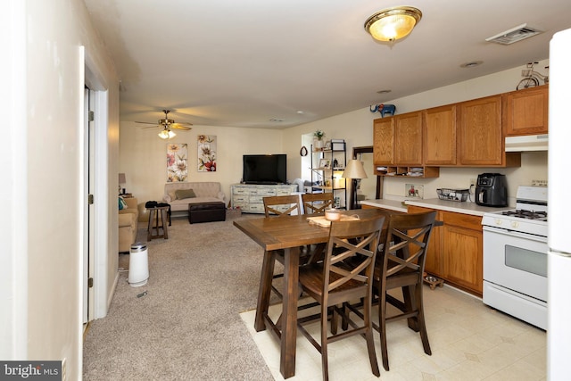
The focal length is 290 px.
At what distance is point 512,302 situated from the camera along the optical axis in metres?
2.52

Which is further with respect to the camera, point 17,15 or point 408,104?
point 408,104

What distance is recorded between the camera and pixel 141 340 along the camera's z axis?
7.26 ft

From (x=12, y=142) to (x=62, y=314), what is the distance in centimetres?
95

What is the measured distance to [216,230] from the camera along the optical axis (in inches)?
234

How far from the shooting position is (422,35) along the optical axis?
93.6 inches

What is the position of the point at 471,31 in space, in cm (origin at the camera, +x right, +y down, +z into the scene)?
(150, -128, 230)

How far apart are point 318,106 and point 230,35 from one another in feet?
9.62

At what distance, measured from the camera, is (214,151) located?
7902 mm

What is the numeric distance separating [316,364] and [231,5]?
2.52 m

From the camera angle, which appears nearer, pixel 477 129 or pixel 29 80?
pixel 29 80

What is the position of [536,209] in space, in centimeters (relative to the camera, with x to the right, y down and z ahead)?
(235, 18, 267)

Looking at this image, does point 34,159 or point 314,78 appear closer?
point 34,159

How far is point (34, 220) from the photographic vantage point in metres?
1.08

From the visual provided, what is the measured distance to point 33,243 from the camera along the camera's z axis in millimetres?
1073

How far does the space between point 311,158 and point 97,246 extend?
16.7ft

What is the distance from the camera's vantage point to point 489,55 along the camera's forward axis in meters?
2.78

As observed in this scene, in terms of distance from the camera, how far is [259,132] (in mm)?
8367

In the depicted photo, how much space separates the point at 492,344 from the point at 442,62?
104 inches

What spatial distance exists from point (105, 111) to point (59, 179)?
1430mm

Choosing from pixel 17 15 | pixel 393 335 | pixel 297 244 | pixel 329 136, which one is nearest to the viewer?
pixel 17 15

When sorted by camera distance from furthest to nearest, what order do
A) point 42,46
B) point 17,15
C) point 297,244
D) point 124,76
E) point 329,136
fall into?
point 329,136, point 124,76, point 297,244, point 42,46, point 17,15

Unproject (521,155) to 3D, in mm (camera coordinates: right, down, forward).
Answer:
(2524, -372, 3059)
